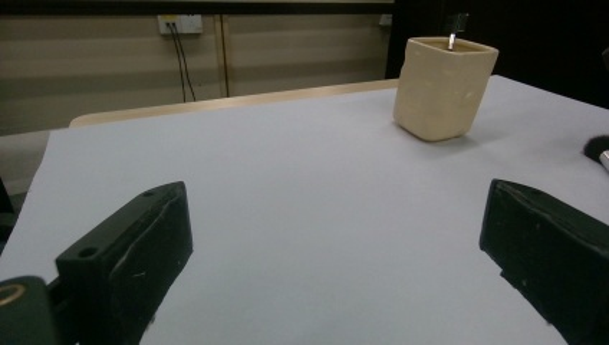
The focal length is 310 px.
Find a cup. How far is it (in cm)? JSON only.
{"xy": [444, 75], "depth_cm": 33.7}
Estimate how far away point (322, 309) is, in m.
0.193
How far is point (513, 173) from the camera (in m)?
0.338
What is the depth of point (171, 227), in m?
0.080
